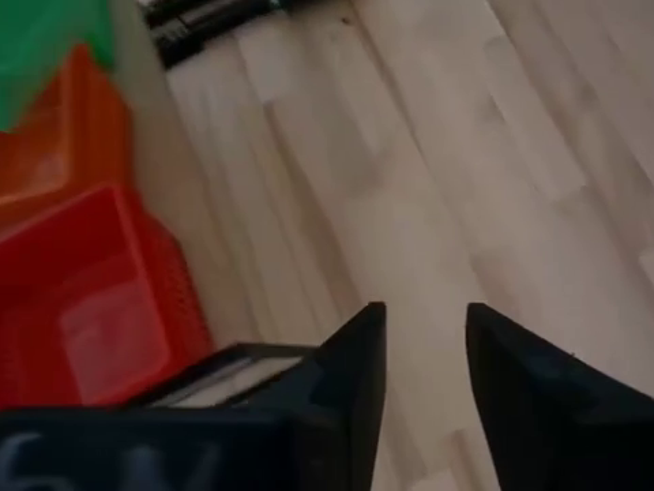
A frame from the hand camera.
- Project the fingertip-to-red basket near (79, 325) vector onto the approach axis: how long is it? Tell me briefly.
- It's 16.0 cm.
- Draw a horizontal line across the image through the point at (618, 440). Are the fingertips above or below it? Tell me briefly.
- The fingertips appear above the point at (618, 440) in the image.
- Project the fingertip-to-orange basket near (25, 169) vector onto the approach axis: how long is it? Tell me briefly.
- It's 24.2 cm.
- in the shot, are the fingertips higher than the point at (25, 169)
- No.
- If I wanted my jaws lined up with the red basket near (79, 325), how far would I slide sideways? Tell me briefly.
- Probably 22.0 cm left.
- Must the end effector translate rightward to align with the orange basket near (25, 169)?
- No
